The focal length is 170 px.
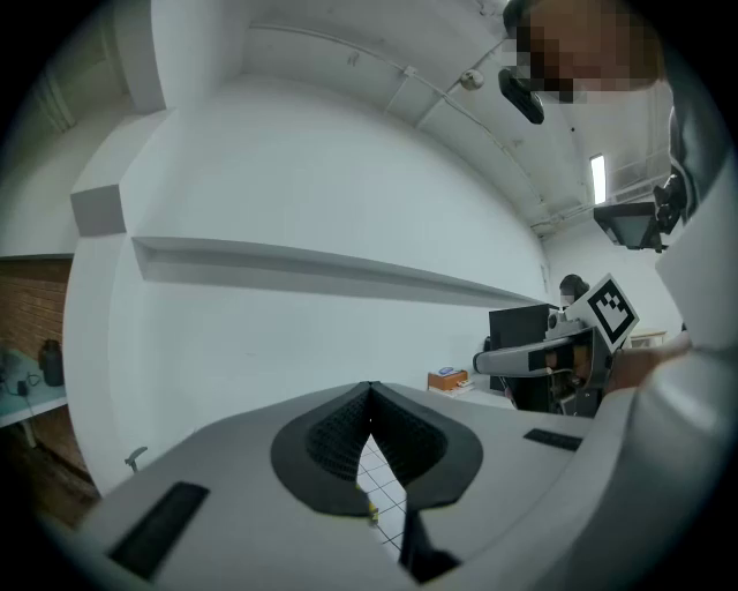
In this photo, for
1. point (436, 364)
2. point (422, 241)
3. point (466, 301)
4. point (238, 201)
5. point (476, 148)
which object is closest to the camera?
point (238, 201)

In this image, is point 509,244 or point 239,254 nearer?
point 239,254

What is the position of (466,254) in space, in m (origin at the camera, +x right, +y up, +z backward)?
(0.737, 0.321, -1.204)

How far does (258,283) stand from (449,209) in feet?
4.534

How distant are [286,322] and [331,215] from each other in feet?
1.741

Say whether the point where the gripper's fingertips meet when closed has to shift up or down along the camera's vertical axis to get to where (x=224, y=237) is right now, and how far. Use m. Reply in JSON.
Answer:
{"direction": "up", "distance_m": 0.280}

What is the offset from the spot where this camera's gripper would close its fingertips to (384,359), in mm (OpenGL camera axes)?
(76, -294, -816)

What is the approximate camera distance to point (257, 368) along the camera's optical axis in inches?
25.41

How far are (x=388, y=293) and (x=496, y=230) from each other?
1.634m

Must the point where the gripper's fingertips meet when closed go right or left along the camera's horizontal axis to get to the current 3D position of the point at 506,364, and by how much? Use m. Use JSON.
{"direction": "right", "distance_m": 0.121}

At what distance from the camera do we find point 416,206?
1033 mm

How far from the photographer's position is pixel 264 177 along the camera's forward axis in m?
0.627

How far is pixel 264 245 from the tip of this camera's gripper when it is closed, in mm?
705

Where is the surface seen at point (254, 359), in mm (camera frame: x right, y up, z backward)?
(-494, -271, -646)

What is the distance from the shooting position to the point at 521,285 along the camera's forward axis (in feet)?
5.774

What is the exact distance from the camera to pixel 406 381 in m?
0.970

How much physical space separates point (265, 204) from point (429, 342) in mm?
1177

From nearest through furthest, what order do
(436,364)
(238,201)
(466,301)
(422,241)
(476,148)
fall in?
(238,201) < (422,241) < (436,364) < (466,301) < (476,148)

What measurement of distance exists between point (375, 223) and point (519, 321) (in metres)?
0.925

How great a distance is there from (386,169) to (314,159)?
18.66 inches

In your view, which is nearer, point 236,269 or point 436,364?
point 236,269

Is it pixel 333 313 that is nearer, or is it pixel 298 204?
pixel 298 204

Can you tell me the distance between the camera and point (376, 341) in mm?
920

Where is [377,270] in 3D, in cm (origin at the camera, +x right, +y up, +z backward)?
(4.6, 14.5, -95.6)

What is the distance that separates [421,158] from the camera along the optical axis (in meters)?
1.201

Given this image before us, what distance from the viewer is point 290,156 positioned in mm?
696

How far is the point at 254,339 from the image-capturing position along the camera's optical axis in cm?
65.9
